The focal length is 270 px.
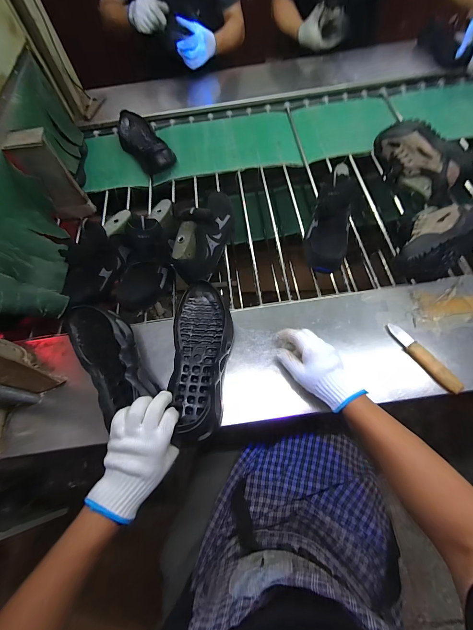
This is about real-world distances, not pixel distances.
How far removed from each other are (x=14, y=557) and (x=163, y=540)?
18.93 inches

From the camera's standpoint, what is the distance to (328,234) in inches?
25.04

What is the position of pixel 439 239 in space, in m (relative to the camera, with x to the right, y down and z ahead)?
(0.413, -0.153, 0.557)

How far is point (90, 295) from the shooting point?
618mm

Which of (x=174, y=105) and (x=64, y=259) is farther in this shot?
(x=174, y=105)

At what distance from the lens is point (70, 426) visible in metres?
0.539

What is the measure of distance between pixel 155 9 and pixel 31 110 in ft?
2.032

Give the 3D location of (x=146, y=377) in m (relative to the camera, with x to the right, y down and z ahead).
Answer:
(-0.164, 0.113, 0.499)

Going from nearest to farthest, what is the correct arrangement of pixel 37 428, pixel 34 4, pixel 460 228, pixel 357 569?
pixel 357 569 → pixel 37 428 → pixel 460 228 → pixel 34 4

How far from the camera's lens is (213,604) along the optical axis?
304mm

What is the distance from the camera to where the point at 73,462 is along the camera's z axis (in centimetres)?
63.6

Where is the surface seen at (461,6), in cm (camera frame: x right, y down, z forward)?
(75.2, -103.3, 91.8)

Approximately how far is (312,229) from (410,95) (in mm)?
761

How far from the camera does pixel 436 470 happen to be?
1.142 ft

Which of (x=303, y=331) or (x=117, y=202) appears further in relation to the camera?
(x=117, y=202)

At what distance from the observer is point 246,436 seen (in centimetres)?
63.8

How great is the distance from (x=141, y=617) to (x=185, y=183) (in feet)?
3.192

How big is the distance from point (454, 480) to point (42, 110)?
1.190 metres

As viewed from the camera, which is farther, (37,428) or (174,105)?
(174,105)

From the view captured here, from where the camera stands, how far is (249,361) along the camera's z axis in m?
0.552

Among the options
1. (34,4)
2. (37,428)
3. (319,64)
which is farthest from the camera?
(319,64)

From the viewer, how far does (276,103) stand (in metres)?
0.961

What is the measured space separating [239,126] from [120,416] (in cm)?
94.6
